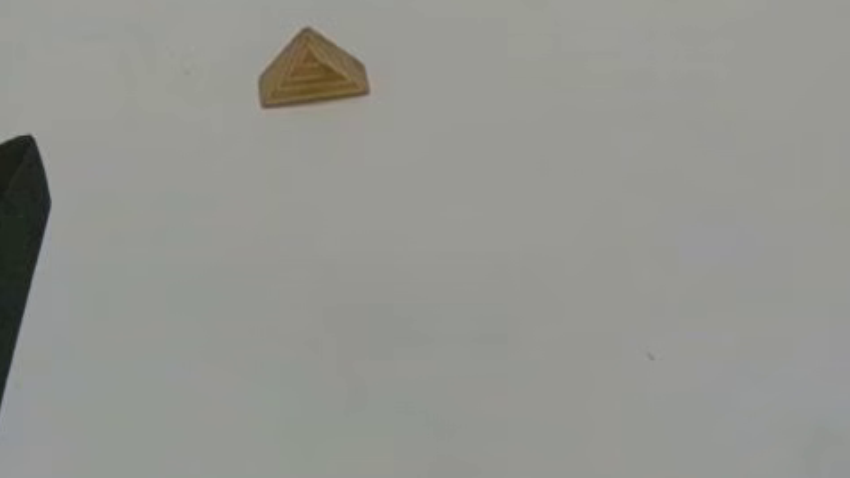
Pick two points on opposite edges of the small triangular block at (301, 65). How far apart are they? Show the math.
Actual size: about 4.1 cm
Endpoints: (264, 71), (356, 58)
Size in pixels = sqrt((356 - 264)^2 + (71 - 58)^2) = 93 px
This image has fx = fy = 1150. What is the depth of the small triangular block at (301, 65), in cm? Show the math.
Depth = focal length * actual size / size in pixels = 1150 * 4.1 / 93 = 50.7 cm
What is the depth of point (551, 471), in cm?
35.0
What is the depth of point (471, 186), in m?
0.46
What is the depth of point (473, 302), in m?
0.41
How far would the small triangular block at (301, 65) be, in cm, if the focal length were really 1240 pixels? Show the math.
Depth = focal length * actual size / size in pixels = 1240 * 4.1 / 93 = 54.7 cm
